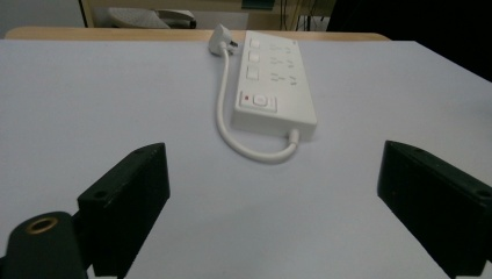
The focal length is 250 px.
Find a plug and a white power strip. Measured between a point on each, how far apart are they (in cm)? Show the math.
Plug: at (221, 36), depth ≈ 35.3 cm
White power strip: at (274, 107), depth ≈ 25.8 cm
Gap across the image ≈ 12.9 cm
Depth gap = 35.3 − 25.8 = 9.5 cm
Total distance = √(gap across the image² + depth gap²) = √(12.9² + 9.5²) = 16.0 cm
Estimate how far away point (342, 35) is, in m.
0.61
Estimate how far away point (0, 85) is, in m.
0.25
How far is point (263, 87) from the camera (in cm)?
28.2
